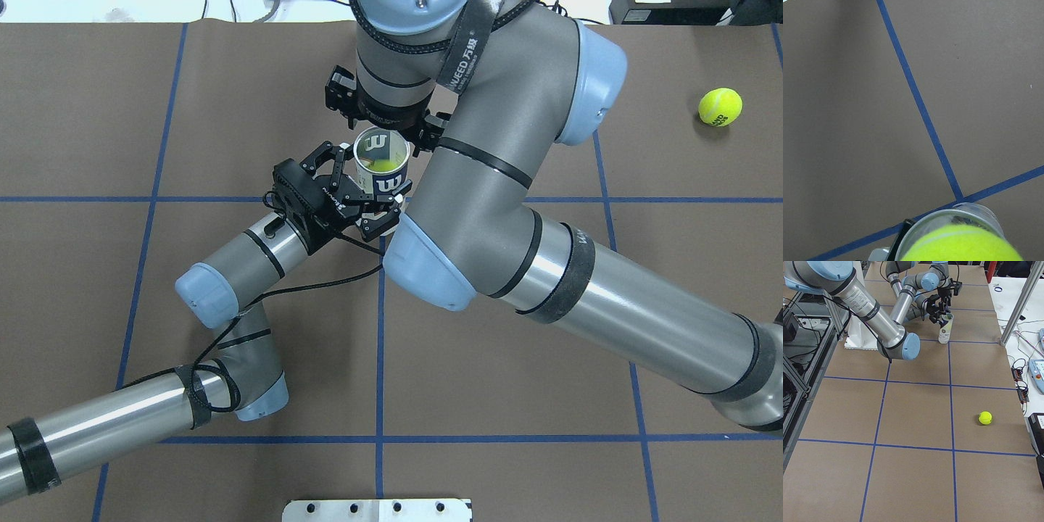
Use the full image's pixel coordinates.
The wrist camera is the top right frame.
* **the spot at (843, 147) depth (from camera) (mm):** 451
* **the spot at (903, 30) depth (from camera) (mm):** 464
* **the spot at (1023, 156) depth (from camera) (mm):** 391
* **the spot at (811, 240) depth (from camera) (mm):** 435
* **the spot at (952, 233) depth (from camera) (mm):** 140
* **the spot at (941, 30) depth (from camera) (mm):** 450
